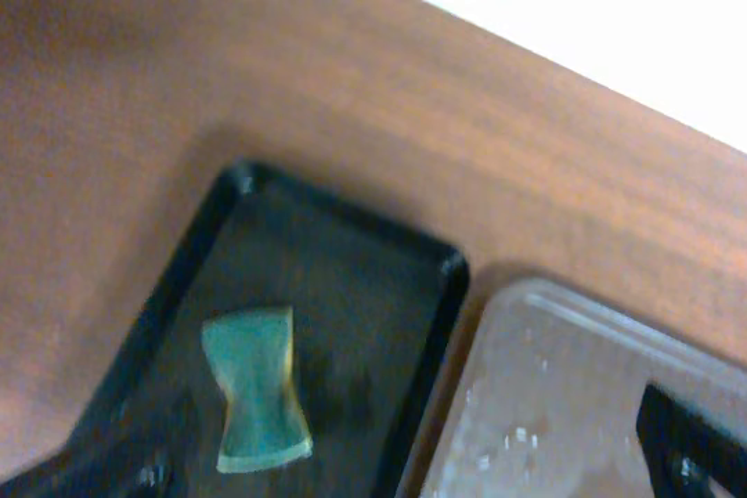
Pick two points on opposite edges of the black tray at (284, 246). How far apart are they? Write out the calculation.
Real size ≈ 19.6 cm
Edges: (149, 297), (421, 413)
Apparent size = sqrt((421 - 149)^2 + (413 - 297)^2) = 296 px
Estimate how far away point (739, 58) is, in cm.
38.8
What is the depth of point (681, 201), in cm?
44.1
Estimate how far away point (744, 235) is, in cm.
44.7
